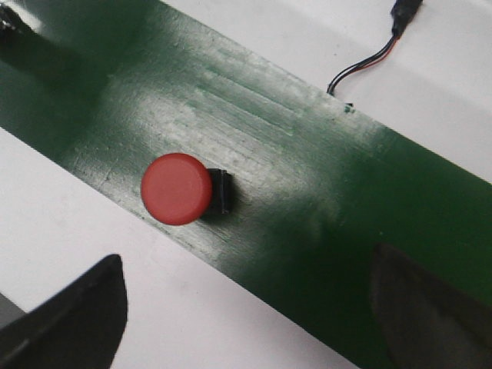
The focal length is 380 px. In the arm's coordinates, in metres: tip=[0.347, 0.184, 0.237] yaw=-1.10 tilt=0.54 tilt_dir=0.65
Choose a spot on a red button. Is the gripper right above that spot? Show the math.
Red button: at (177, 181)
Where the gripper would land: (272, 258)
Gap right in the picture ≈ -0.039 m
Gap up in the picture ≈ 0.041 m
Picture right, in the arm's axes = (cos(yaw), sin(yaw)) = (cos(-1.10), sin(-1.10)) = (0.454, -0.891)
Picture up, in the arm's axes = (-sin(yaw), cos(yaw)) = (0.891, 0.454)
Move = gap right · picture right + gap up · picture up = -0.039 · (0.454, -0.891) + 0.041 · (0.891, 0.454) = (0.019, 0.053) m
New position = tip + move = (0.347, 0.184) + (0.019, 0.053) = (0.366, 0.237) m
Length of the move = √(0.019² + 0.053²) = 0.056 m
Lined up (within 0.02 m)? 0.056 ≥ 0.02, so no
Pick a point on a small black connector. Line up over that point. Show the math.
Small black connector: at (402, 21)
Where the gripper would land: (272, 258)
Gap right in the picture ≈ 0.113 m
Gap up in the picture ≈ 0.184 m
Picture right, in the arm's axes = (cos(yaw), sin(yaw)) = (cos(-1.10), sin(-1.10)) = (0.454, -0.891)
Picture up, in the arm's axes = (-sin(yaw), cos(yaw)) = (0.891, 0.454)
Move = gap right · picture right + gap up · picture up = 0.113 · (0.454, -0.891) + 0.184 · (0.891, 0.454) = (0.215, -0.017) m
New position = tip + move = (0.347, 0.184) + (0.215, -0.017) = (0.562, 0.167) m
Length of the move = √(0.215² + (-0.017)²) = 0.216 m
Lined up before the move (within 0.02 m)? 0.216 ≥ 0.02, so no
